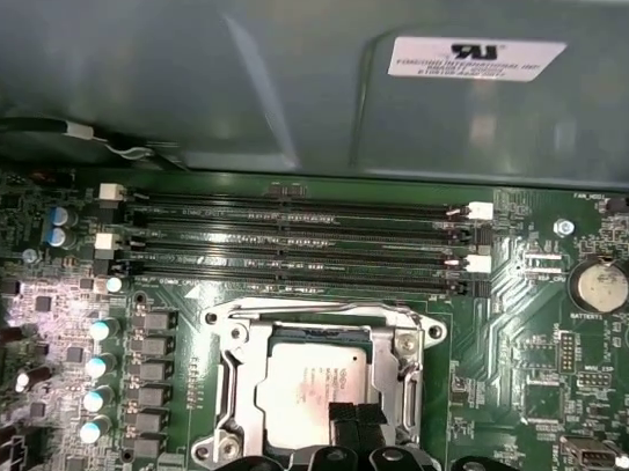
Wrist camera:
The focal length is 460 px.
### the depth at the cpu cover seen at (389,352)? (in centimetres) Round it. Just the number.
18

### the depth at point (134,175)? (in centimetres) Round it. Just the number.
20

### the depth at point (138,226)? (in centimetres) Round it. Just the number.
19

